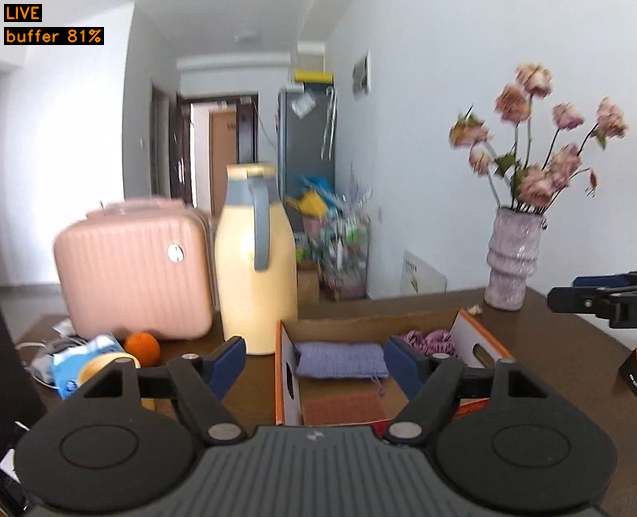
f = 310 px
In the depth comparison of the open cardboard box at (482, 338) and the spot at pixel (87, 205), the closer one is the open cardboard box at (482, 338).
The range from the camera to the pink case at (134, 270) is 44cm.
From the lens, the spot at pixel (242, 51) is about 342cm away.
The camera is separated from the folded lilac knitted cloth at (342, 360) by 44cm.
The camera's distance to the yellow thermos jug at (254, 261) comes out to 43cm.
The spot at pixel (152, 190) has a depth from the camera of 304cm.
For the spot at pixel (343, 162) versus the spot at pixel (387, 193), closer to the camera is the spot at pixel (387, 193).
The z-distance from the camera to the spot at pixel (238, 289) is 46cm.
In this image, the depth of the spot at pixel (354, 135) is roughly 235cm.
